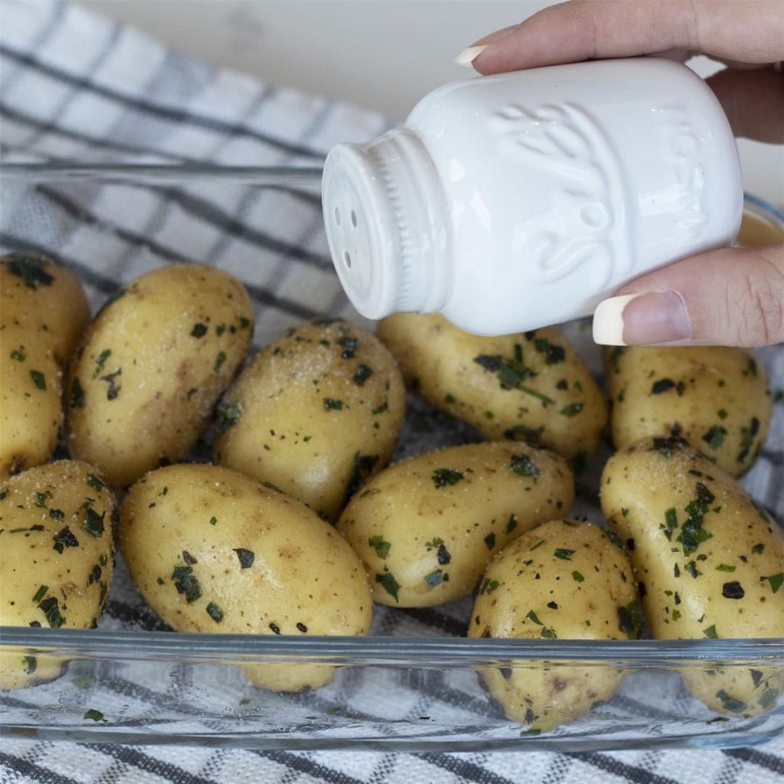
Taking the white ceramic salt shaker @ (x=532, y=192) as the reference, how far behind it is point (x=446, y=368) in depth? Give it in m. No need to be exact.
0.09 meters.
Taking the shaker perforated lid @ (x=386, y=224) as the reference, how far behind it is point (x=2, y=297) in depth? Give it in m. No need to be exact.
0.07 meters.
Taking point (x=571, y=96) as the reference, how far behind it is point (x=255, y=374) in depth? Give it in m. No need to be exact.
0.06 meters.
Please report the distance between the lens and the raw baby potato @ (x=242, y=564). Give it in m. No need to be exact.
0.33 meters.
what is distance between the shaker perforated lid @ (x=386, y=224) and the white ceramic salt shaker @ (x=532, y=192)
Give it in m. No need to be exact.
0.03 meters.
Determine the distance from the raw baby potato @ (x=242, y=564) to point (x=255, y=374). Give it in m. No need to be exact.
0.06 meters.
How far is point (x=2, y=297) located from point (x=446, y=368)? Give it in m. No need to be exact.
0.11 meters.
